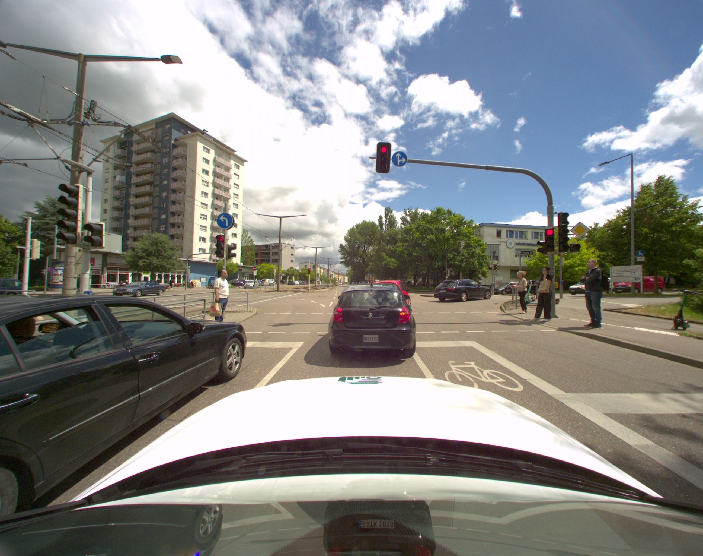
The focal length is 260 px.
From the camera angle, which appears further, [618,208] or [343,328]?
[618,208]

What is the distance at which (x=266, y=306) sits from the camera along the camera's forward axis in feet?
47.8

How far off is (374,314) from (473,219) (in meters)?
37.3

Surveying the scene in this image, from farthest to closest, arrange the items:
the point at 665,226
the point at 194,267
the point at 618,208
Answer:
the point at 194,267 > the point at 618,208 > the point at 665,226

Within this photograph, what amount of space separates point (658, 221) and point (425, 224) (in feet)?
74.6

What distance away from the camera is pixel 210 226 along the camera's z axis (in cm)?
6589

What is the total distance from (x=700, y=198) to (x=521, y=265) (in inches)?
989

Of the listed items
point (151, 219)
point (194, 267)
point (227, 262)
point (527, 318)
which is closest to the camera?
point (527, 318)

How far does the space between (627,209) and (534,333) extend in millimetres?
21892

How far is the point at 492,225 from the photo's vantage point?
42067mm

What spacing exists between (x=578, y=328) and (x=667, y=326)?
15.5 ft

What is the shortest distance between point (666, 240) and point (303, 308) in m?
24.4

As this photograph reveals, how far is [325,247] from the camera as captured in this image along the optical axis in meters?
63.6

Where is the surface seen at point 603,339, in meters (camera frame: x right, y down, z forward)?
(5.71, 1.43, 6.09)

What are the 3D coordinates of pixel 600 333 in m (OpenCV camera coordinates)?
(5.89, 1.36, 6.35)

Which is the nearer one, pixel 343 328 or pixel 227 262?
pixel 343 328

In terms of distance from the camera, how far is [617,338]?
19.0 ft

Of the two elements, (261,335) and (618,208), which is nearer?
(261,335)

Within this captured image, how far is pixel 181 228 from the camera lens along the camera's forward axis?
63586mm

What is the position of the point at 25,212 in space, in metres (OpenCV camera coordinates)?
(-66.10, -12.51, 52.52)

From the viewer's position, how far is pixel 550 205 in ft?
30.7

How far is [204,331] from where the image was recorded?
3.30 m

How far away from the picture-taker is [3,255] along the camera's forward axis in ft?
118
